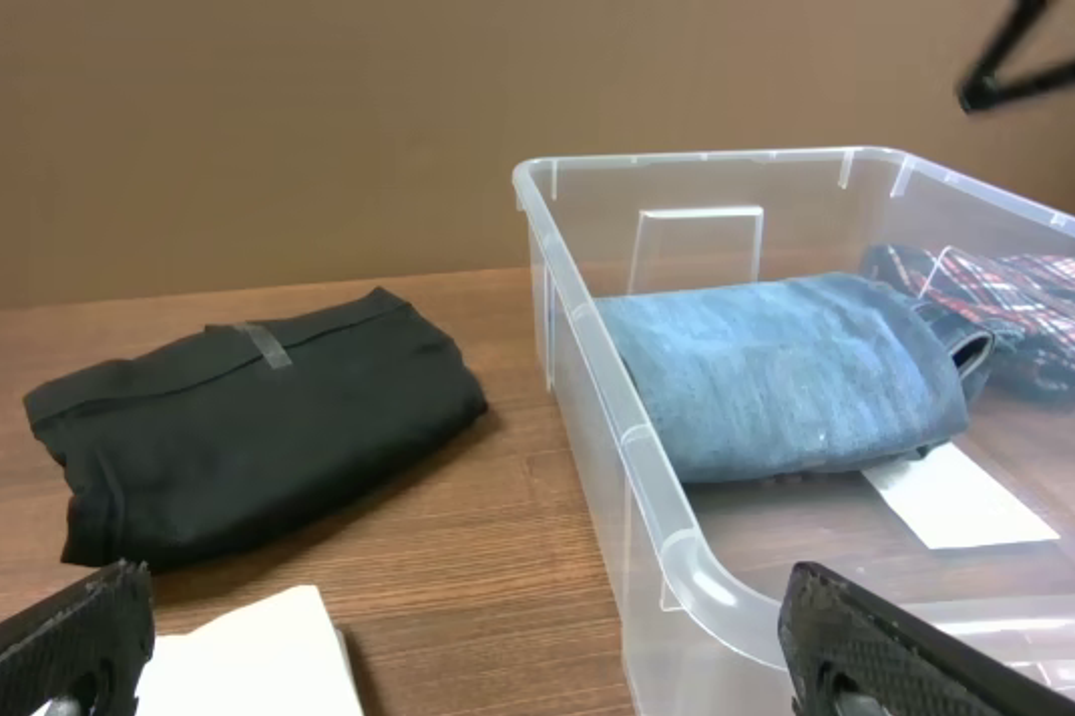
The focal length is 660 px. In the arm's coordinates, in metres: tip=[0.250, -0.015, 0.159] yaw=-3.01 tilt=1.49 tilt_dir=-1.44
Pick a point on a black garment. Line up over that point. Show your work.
Black garment: at (213, 441)
Spot straight below the gripper: below the image
Offset right in the image ~ -0.141 m
Offset up in the image ~ 0.210 m
Image right, in the arm's axes = (cos(yaw), sin(yaw)) = (cos(-3.01), sin(-3.01)) = (-0.991, -0.131)
Image up, in the arm's axes = (-sin(yaw), cos(yaw)) = (0.131, -0.991)
Move = offset right * image right + offset up * image up = -0.141 * (-0.991, -0.131) + 0.210 * (0.131, -0.991) = (0.167, -0.190) m
Target = tip + move = (0.250, -0.015) + (0.167, -0.190) = (0.417, -0.205) m
Distance to move = sqrt(0.167**2 + (-0.190)**2) = 0.253 m
Already lined up (within 0.02 m)? 0.253 >= 0.02, so no
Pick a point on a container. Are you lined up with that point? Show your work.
Container: at (660, 222)
Spot straight below the gripper: below the image
Offset right in the image ~ 0.131 m
Offset up in the image ~ 0.388 m
Image right, in the arm's axes = (cos(yaw), sin(yaw)) = (cos(-3.01), sin(-3.01)) = (-0.991, -0.131)
Image up, in the arm's axes = (-sin(yaw), cos(yaw)) = (0.131, -0.991)
Move = offset right * image right + offset up * image up = 0.131 * (-0.991, -0.131) + 0.388 * (0.131, -0.991) = (-0.079, -0.402) m
Target = tip + move = (0.250, -0.015) + (-0.079, -0.402) = (0.171, -0.417) m
Distance to move = sqrt((-0.079)**2 + (-0.402)**2) = 0.410 m
Lined up (within 0.02 m)? 0.410 >= 0.02, so no
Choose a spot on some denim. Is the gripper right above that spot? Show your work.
Denim: at (816, 373)
Spot straight below the gripper: below the image
Offset right in the image ~ 0.180 m
Offset up in the image ~ 0.229 m
Image right, in the arm's axes = (cos(yaw), sin(yaw)) = (cos(-3.01), sin(-3.01)) = (-0.991, -0.131)
Image up, in the arm's axes = (-sin(yaw), cos(yaw)) = (0.131, -0.991)
Move = offset right * image right + offset up * image up = 0.180 * (-0.991, -0.131) + 0.229 * (0.131, -0.991) = (-0.148, -0.251) m
Target = tip + move = (0.250, -0.015) + (-0.148, -0.251) = (0.102, -0.266) m
Distance to move = sqrt((-0.148)**2 + (-0.251)**2) = 0.291 m
Lined up (within 0.02 m)? 0.291 >= 0.02, so no
